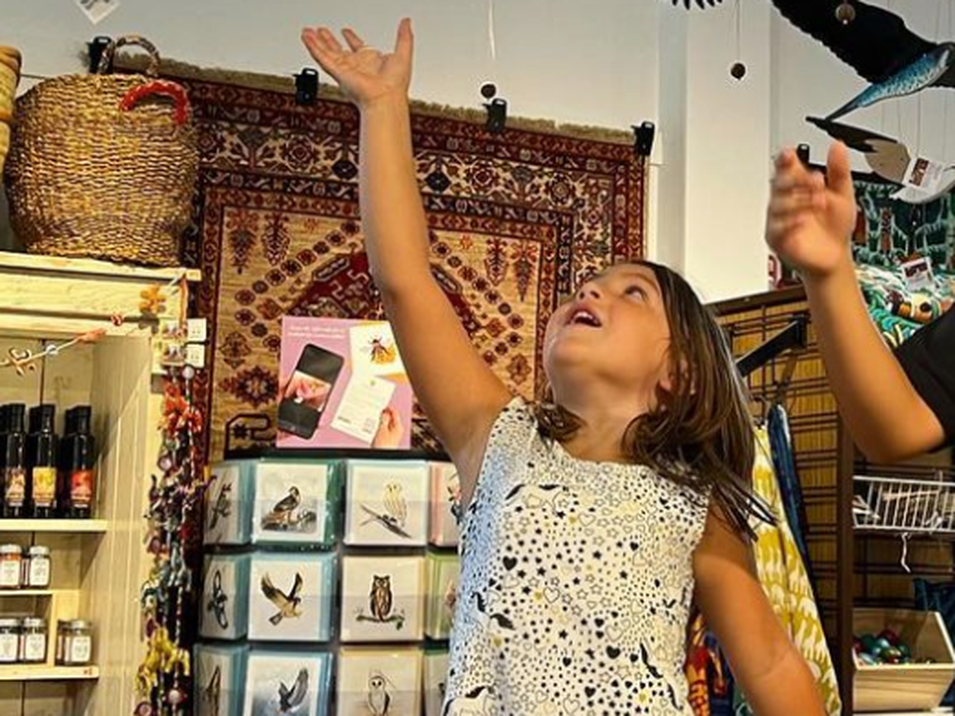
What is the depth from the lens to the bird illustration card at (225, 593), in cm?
425.8
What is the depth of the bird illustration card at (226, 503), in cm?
432.4
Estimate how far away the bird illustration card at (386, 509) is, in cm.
429.3
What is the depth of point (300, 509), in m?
4.234
